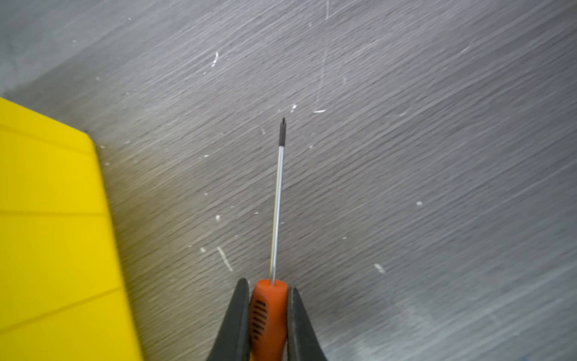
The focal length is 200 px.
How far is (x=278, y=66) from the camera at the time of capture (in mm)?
142

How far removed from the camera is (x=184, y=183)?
0.453 feet

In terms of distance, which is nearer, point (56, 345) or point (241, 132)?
point (56, 345)

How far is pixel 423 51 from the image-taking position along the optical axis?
130 millimetres

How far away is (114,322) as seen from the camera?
0.110 m

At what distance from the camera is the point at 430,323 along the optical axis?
0.351ft

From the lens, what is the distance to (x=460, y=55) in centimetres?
12.6

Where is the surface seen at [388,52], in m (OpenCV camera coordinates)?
(0.071, -0.078, 0.133)

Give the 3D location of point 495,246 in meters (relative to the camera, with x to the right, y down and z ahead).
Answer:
(0.115, 0.034, 0.108)

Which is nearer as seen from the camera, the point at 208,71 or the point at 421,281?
the point at 421,281

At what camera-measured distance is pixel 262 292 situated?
0.076m

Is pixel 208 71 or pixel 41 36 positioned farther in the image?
pixel 41 36

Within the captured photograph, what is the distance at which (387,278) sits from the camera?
4.46 inches

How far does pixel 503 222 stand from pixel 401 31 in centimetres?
12.2

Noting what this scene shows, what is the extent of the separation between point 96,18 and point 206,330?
0.805 ft

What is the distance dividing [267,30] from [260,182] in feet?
0.343

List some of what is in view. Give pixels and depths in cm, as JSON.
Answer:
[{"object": "screwdriver", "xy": [267, 309], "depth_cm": 7.3}]

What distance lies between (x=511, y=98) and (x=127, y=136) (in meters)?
0.251
